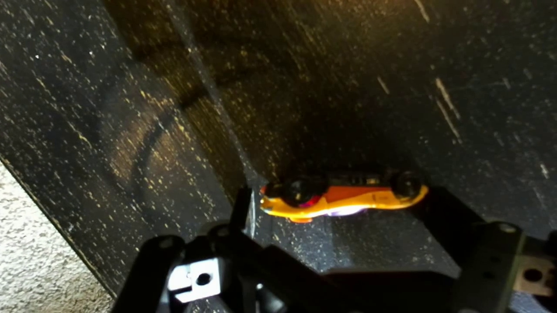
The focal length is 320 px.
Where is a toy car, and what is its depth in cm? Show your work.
Pixel: (333, 194)
Edge pixels: (261, 202), (428, 190)
Apparent span = √((428 - 261)² + (202 - 190)²) = 167 px
True span ≈ 7.6 cm
Distance from the camera = focal length · true span / apparent span = 320 · 7.6 / 167 = 14.6 cm
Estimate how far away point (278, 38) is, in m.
0.15
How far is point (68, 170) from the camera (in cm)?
15.5
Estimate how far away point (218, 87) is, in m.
0.15
